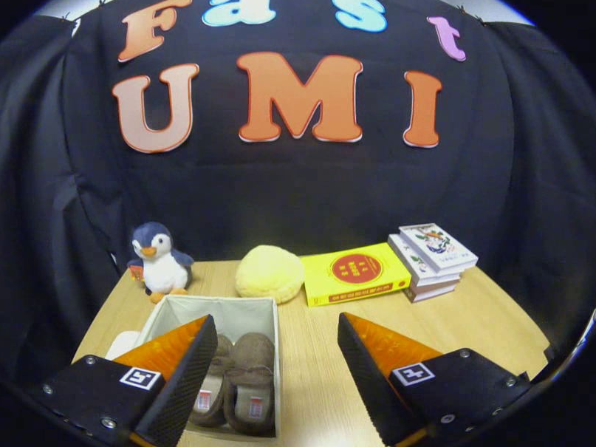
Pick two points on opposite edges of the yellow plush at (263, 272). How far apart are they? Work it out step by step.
Real span ≈ 15.6 cm
Endpoints: (238, 267), (303, 280)
Apparent span = √((303 - 238)² + (280 - 267)²) = 66 px
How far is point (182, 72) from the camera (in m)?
0.553
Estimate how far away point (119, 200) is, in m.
0.775
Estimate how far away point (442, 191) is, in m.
0.775
